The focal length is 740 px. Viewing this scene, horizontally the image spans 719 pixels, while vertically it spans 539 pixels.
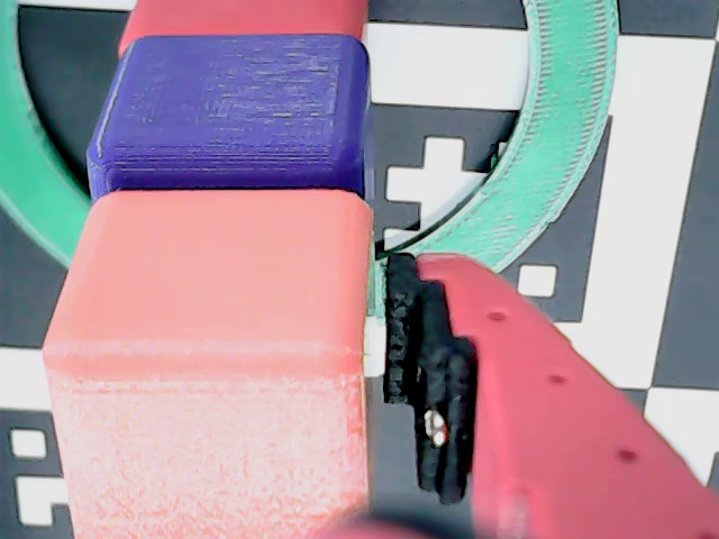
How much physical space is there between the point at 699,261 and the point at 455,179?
0.035m

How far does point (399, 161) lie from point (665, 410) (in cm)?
5.4

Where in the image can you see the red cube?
(242, 17)

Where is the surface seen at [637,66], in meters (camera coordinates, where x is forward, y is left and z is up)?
(0.087, -0.030, 0.024)

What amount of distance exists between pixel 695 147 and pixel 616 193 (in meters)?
0.011

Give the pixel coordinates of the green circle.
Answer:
(556, 147)

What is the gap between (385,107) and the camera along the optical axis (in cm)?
8.9

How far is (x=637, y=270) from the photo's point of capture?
9.8 centimetres

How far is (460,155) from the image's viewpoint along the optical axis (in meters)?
0.092

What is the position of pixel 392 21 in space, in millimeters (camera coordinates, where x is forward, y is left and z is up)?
(86, -1, 29)

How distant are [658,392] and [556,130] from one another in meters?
0.043

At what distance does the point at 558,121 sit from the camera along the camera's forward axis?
0.088 metres

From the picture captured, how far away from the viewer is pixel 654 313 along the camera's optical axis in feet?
0.328

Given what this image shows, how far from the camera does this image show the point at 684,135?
90mm

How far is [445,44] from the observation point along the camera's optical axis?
8.6cm

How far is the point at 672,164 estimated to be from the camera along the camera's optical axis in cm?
9.1

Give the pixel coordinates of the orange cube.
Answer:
(215, 372)

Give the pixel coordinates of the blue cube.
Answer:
(230, 112)
